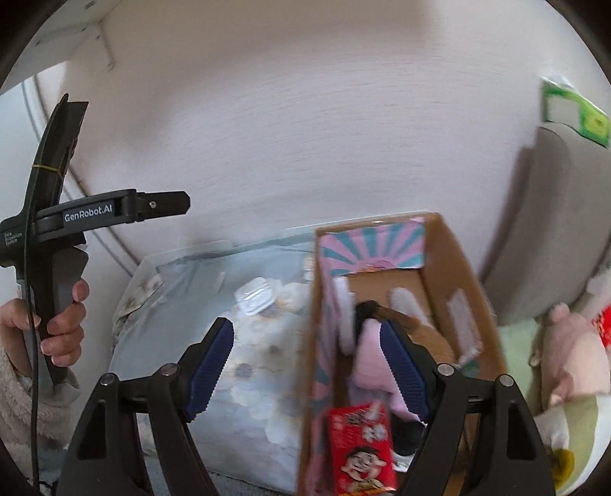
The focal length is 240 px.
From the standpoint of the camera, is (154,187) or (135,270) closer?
(154,187)

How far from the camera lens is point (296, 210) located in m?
0.407

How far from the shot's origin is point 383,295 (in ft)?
1.060

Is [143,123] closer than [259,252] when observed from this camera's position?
Yes

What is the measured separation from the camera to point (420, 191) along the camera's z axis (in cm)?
35.0

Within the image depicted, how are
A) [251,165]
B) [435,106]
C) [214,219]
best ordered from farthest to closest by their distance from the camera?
1. [214,219]
2. [251,165]
3. [435,106]

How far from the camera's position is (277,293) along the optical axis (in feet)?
1.254

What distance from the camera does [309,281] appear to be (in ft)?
1.252

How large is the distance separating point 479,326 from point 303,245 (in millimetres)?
328

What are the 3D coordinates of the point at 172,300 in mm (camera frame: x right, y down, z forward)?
(-276, 86, 434)

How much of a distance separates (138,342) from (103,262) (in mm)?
229

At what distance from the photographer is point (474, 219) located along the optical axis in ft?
1.222

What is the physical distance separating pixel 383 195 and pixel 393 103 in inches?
6.20

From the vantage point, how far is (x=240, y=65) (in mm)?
232

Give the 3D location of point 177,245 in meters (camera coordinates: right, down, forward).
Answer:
(-0.298, -0.033, 0.496)

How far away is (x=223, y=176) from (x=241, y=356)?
0.953 ft

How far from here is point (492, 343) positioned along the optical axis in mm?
161
